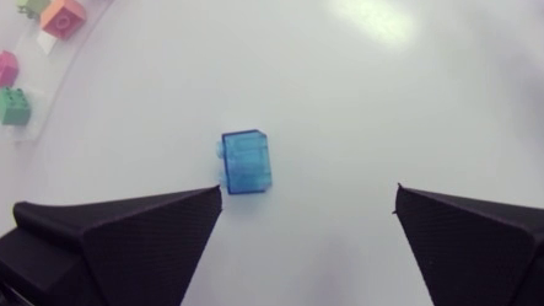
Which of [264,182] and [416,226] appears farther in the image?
[264,182]

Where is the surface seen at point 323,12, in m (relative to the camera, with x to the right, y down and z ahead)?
(0.032, -0.092, 0.164)

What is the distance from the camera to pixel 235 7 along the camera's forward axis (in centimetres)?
17.0

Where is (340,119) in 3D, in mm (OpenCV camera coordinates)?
(41, -20, 163)

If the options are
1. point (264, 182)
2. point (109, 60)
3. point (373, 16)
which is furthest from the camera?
point (109, 60)

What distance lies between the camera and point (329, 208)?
16.3cm

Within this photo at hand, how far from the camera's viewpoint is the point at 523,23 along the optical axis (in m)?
0.144

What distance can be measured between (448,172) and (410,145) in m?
0.034

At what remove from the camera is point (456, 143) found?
0.154 m

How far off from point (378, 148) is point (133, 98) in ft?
0.552

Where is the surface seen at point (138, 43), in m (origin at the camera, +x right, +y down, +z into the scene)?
(-0.102, -0.077, 0.178)

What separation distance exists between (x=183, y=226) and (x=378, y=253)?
0.128 m

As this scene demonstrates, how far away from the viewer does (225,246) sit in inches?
6.70

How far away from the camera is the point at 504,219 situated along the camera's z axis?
1.73 inches

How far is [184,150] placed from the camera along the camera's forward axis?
17.3 cm

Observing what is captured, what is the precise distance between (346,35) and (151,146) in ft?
0.487

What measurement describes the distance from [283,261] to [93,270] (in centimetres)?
13.6

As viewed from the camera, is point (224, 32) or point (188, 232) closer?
point (188, 232)

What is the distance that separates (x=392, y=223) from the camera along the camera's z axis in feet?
0.521

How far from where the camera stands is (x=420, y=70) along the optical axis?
0.514 ft

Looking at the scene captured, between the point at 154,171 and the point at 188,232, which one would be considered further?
the point at 154,171

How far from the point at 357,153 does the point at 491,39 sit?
0.142 meters

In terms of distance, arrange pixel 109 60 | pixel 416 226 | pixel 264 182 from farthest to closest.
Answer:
pixel 109 60, pixel 264 182, pixel 416 226
